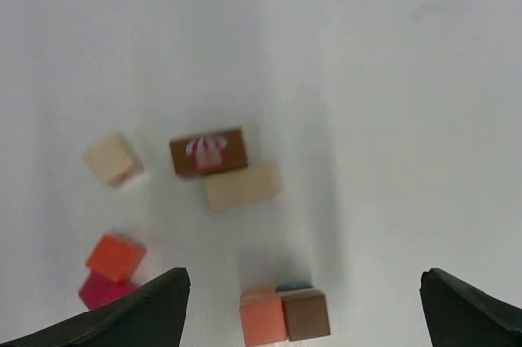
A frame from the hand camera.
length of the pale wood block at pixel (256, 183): 6.2 centimetres
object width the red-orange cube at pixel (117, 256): 3.4 centimetres
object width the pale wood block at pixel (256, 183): 3.0 centimetres
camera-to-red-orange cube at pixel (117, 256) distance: 30.2 centimetres
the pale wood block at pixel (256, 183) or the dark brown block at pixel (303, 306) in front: the dark brown block
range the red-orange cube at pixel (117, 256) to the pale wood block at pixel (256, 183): 12.4 centimetres
